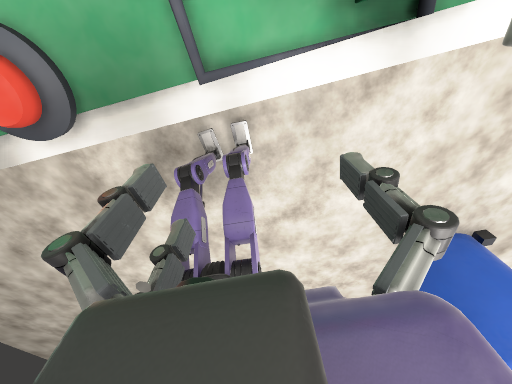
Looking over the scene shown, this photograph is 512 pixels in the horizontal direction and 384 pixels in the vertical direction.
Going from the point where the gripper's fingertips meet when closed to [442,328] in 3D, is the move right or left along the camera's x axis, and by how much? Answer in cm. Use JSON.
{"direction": "right", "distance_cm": 3.1}

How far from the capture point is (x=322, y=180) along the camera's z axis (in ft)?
4.666

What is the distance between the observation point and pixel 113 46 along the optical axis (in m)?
0.249

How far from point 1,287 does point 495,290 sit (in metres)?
4.337

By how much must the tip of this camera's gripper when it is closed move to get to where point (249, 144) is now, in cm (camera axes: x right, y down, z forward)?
(-3.8, -27.8, 103.0)

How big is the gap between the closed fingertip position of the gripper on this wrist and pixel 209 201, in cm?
138.4

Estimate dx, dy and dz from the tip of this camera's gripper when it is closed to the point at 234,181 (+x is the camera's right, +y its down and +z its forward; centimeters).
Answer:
(-7.7, -3.2, 56.0)

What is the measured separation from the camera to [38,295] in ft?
6.990

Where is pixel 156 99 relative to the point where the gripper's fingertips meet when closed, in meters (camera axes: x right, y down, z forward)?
(-0.149, -0.134, 0.145)

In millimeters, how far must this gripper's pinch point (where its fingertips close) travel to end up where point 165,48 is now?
232

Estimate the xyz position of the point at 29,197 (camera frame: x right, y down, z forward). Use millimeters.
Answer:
(-1607, 39, 1409)

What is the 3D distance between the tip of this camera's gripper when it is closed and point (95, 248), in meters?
0.101

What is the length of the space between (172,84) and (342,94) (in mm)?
1089

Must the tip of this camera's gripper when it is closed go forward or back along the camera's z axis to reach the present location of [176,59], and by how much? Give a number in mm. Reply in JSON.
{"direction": "forward", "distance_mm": 105}

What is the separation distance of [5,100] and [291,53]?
13.90 inches

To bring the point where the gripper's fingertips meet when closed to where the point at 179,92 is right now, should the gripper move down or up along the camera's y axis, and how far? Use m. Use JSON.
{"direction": "up", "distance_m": 0.142}

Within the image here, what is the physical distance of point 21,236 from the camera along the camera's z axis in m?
1.623

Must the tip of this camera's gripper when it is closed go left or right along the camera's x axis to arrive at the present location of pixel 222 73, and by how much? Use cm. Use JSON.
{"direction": "left", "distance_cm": 4.3}

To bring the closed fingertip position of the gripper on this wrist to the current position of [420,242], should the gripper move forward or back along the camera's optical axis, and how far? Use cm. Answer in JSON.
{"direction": "back", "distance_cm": 7.8}

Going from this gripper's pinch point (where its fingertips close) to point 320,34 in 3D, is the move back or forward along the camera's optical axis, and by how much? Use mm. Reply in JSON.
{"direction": "forward", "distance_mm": 96}
